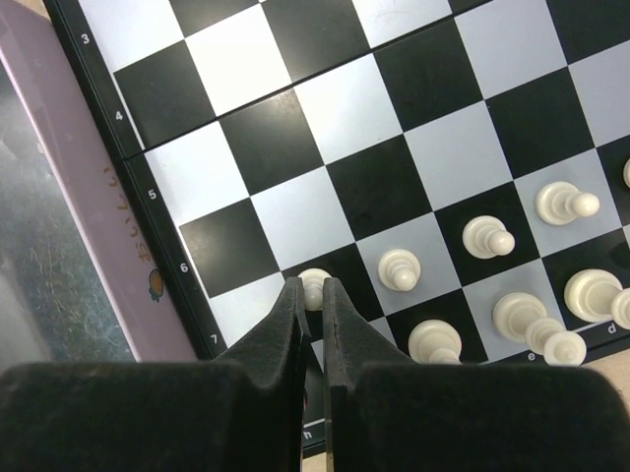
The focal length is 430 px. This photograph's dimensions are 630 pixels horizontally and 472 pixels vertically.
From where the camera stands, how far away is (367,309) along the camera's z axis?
167 millimetres

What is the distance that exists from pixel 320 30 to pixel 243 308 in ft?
0.360

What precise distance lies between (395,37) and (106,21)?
110 millimetres

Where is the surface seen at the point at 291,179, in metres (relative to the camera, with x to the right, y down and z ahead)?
(-0.009, -0.022, 0.165)

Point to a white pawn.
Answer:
(314, 279)

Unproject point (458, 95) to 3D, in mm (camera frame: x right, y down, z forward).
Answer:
(52, -51, 157)

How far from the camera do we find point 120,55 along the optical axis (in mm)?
165

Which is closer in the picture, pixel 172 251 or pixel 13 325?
pixel 172 251

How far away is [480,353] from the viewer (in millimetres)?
165

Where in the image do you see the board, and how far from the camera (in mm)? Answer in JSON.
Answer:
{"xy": [346, 177], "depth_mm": 163}

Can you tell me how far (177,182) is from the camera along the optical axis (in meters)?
0.169

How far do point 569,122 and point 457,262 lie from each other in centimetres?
6.5

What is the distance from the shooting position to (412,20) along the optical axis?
0.155m

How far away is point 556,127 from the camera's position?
0.155m

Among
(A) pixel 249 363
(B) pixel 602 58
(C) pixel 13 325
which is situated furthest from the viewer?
(C) pixel 13 325

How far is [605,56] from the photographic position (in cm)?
15.1

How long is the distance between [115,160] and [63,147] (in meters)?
0.026

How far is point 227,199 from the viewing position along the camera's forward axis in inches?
6.60

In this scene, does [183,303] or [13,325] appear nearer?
[183,303]
